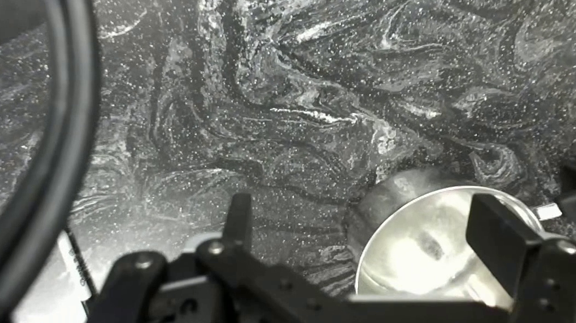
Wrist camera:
Please give distance of the spot at pixel (164, 141) from the spot at pixel (283, 28). (Unit: meters) Number only.
0.165
Let me know the depth of the spot at pixel (502, 303). (Unit: meters) Number only.
0.392
what depth is the spot at pixel (164, 141) at
(Unit: meters) Number only.
0.410
From the spot at pixel (116, 227), how far is the spot at pixel (247, 133) (meters)? Number only.
0.175
What distance is there between the spot at pixel (502, 303) and the spot at pixel (9, 91) (meters)? Number only.
0.517
camera to the spot at pixel (247, 133) distance pls
(Unit: meters) Number only.
0.416
